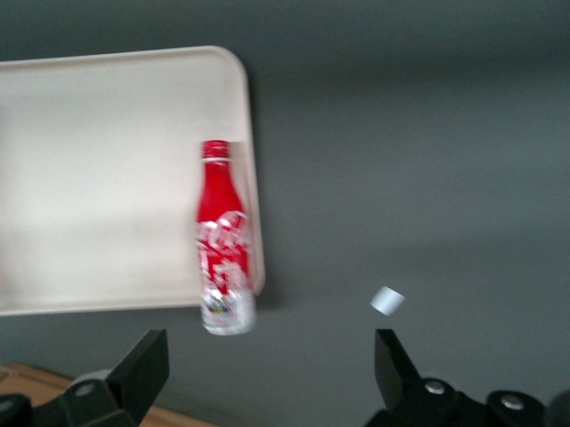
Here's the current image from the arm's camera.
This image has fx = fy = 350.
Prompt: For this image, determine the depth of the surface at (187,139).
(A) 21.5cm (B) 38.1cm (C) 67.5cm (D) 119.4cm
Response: (B)

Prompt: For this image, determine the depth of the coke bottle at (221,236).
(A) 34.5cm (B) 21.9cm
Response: (A)

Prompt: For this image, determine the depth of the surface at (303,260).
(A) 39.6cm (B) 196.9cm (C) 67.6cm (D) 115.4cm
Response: (A)

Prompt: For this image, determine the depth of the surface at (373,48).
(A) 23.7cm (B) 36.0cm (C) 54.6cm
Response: (B)

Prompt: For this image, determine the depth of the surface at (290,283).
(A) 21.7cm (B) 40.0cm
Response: (B)

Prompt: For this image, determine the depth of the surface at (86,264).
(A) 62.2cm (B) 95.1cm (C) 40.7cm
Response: (C)

